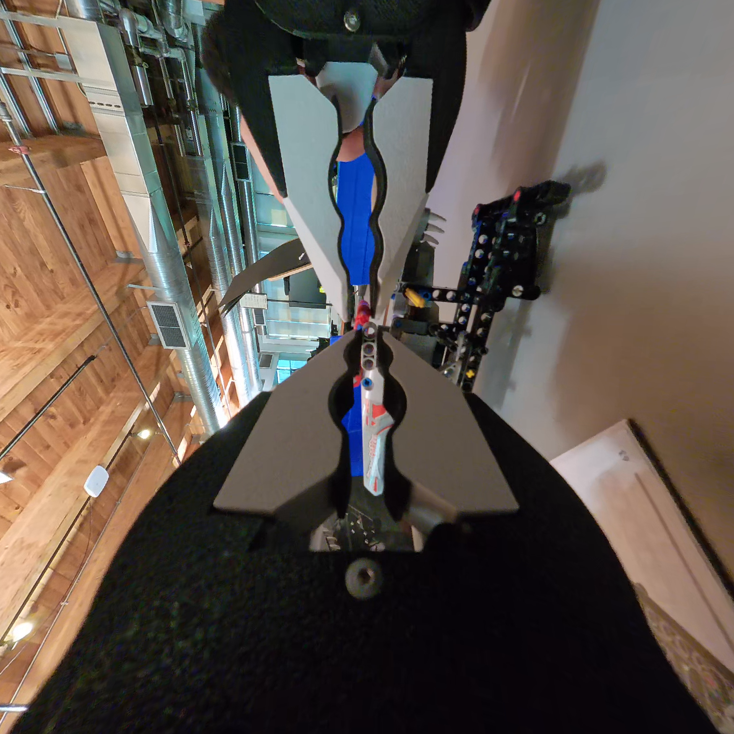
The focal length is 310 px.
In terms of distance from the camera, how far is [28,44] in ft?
8.598

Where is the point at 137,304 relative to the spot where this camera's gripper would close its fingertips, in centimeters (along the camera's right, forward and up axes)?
(-322.5, 418.1, 86.0)

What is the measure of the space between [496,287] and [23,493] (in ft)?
14.056

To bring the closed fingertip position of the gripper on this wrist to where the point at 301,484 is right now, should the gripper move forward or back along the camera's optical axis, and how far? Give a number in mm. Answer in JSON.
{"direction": "back", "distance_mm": 84}

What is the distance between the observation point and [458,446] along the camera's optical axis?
7.9cm

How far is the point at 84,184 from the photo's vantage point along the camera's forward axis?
10.772ft

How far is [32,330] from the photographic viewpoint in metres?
2.715

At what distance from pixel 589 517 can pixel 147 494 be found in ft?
18.018

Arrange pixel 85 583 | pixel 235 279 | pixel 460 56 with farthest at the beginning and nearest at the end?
pixel 85 583
pixel 235 279
pixel 460 56

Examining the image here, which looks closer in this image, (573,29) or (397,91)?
(397,91)

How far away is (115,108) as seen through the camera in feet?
8.424

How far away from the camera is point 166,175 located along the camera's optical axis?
172.55 inches

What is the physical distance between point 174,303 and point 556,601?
4274 mm

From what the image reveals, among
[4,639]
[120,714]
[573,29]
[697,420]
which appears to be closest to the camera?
[120,714]

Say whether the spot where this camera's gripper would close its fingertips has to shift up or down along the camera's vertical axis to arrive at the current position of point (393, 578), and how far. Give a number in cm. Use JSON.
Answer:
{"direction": "down", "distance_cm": 4.9}

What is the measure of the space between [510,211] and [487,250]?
2.6 centimetres

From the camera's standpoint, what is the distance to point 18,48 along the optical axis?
243.3 centimetres

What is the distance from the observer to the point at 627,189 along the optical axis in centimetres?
11.5

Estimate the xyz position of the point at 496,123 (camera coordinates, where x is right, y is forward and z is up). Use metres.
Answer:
(0.089, 0.211, 0.166)

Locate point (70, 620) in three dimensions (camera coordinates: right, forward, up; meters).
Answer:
(-3.078, 3.193, -2.626)

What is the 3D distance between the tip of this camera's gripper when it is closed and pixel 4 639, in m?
4.529

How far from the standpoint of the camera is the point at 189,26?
3754 millimetres

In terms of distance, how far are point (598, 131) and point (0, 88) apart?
167.19 inches

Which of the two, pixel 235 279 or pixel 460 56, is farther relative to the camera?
pixel 235 279

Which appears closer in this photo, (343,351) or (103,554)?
(343,351)

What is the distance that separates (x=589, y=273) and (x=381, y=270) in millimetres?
90

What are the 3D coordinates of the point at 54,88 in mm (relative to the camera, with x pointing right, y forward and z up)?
(-2871, 2826, 2555)
